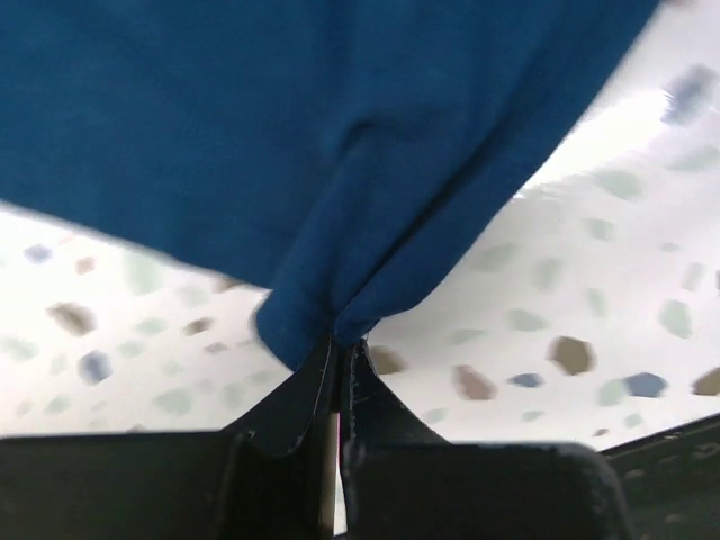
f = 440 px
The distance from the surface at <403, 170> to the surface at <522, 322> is 74mm.
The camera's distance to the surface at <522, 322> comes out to 170mm.
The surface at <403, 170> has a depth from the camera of 155mm.
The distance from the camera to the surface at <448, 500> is 30mm.
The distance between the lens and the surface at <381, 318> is 174mm.
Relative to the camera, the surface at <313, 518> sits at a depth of 63mm.
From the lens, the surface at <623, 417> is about 179mm away.
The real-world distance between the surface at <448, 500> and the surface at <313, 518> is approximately 41mm.
